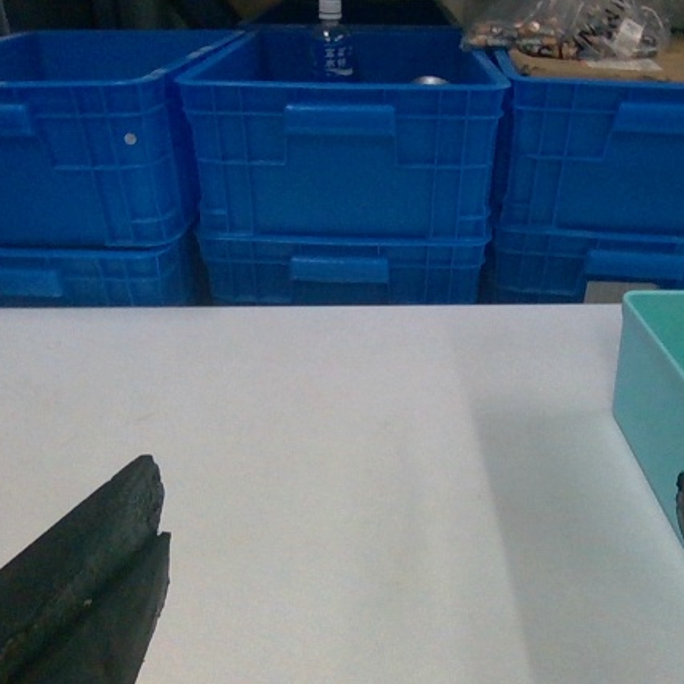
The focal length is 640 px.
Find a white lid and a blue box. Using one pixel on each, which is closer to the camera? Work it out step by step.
White lid: pixel (329, 5), depth: about 86.5 cm
Blue box: pixel (378, 153), depth: about 62.5 cm
Compare the depths: 62.5 < 86.5
Closer to the camera: blue box
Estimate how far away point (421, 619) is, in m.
0.350
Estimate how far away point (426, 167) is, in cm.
63.4
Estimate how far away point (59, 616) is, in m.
0.075
